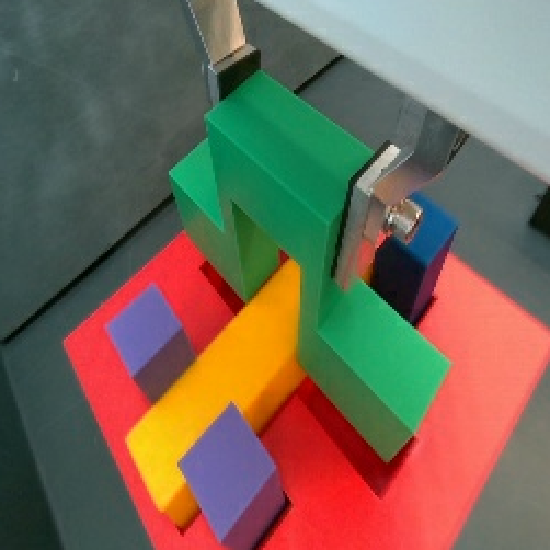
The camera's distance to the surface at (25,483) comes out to 23.6 cm.
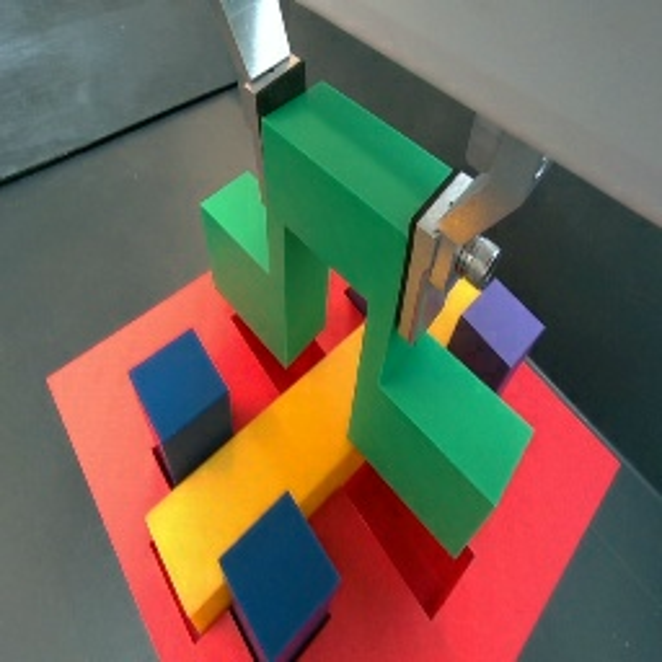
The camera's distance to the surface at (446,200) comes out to 10.8 cm.
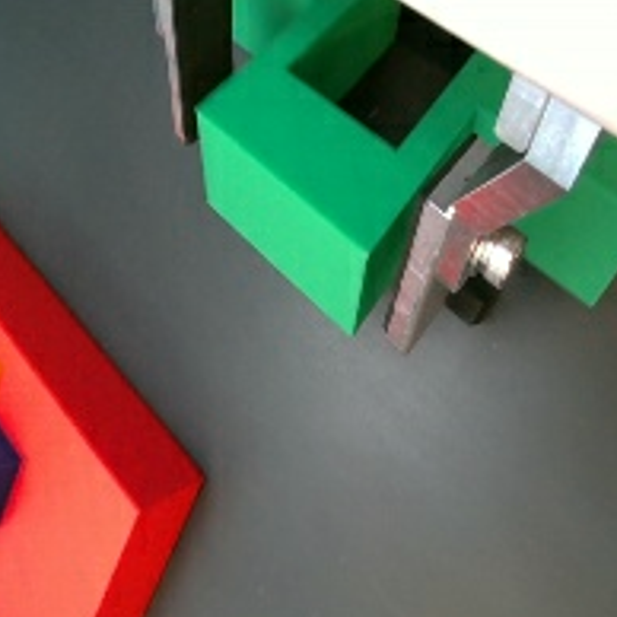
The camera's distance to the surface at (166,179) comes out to 26.1 cm.
